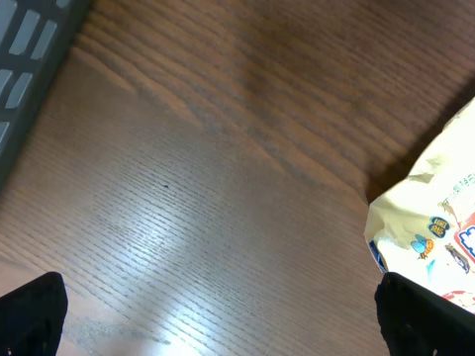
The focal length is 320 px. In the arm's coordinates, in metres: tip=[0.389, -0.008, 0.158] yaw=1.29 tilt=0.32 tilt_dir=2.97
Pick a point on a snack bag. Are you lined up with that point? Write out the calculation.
Snack bag: at (449, 223)
Where the gripper would land: (224, 192)
Gap right in the image ≈ 0.156 m
Gap up in the image ≈ -0.012 m
Image right, in the arm's axes = (cos(yaw), sin(yaw)) = (cos(1.29), sin(1.29)) = (0.277, 0.961)
Image up, in the arm's axes = (-sin(yaw), cos(yaw)) = (-0.961, 0.277)
Move = gap right * image right + gap up * image up = 0.156 * (0.277, 0.961) + (-0.012) * (-0.961, 0.277) = (0.055, 0.147) m
New position = tip + move = (0.389, -0.008) + (0.055, 0.147) = (0.444, 0.139) m
Length of the move = sqrt(0.055^2 + 0.147^2) = 0.157 m
Lined up (within 0.02 m)? 0.157 >= 0.02, so no
